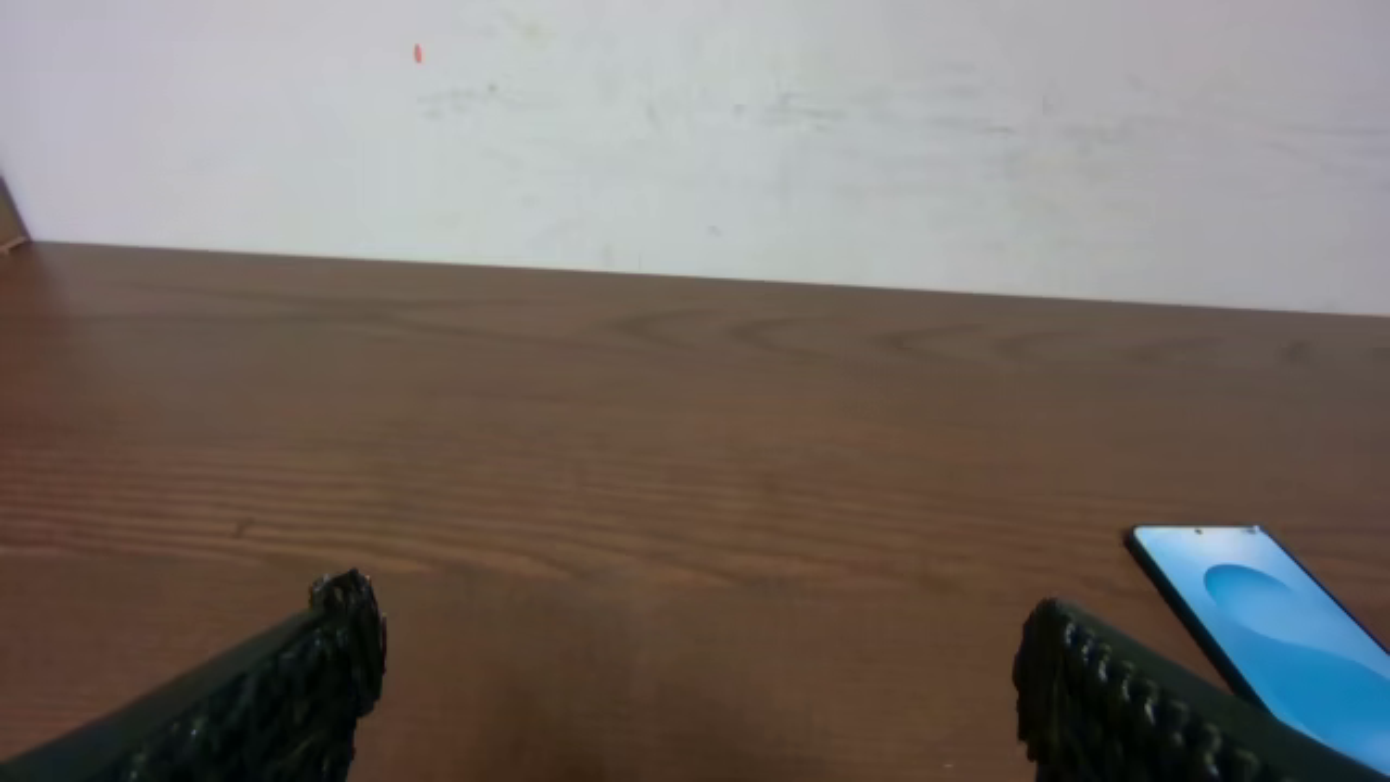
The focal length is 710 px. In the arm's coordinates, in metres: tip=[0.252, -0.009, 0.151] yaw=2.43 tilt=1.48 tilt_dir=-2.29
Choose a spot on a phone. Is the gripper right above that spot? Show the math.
Phone: at (1299, 661)
Going straight down, the gripper lands: below the image
Error right in the image ≈ 0.263 m
Error up in the image ≈ 0.127 m
Image right, in the arm's axes = (cos(yaw), sin(yaw)) = (cos(2.43), sin(2.43)) = (-0.757, 0.653)
Image up, in the arm's axes = (-sin(yaw), cos(yaw)) = (-0.653, -0.757)
Move = error right × image right + error up × image up = 0.263 × (-0.757, 0.653) + 0.127 × (-0.653, -0.757) = (-0.282, 0.076) m
New position = tip + move = (0.252, -0.009) + (-0.282, 0.076) = (-0.030, 0.067) m
Distance to move = √((-0.282)² + 0.076²) = 0.292 m
Lined up (within 0.02 m)? 0.292 ≥ 0.02, so no
